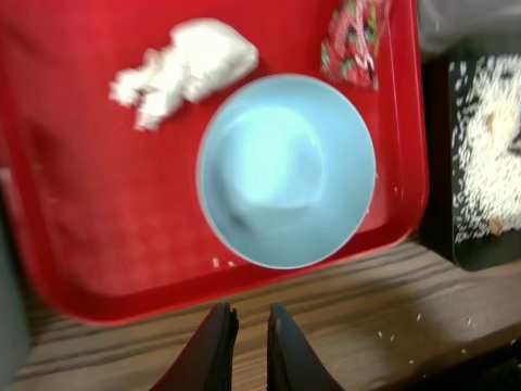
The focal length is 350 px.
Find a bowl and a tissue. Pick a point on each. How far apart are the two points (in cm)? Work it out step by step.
Bowl: pixel (287, 168), depth ≈ 26.3 cm
Tissue: pixel (185, 66), depth ≈ 20.6 cm
Offset across the image ≈ 8.6 cm
Depth offset = 26.3 - 20.6 = 5.7 cm
Distance = √(offset across the image² + depth offset²) = √(8.6² + 5.7²) = 10.3 cm
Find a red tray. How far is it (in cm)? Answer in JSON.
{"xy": [67, 217], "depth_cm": 22.4}
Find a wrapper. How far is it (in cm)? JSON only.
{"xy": [355, 39], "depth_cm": 26.5}
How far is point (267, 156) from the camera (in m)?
0.258
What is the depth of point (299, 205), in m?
0.269
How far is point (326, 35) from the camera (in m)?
0.262
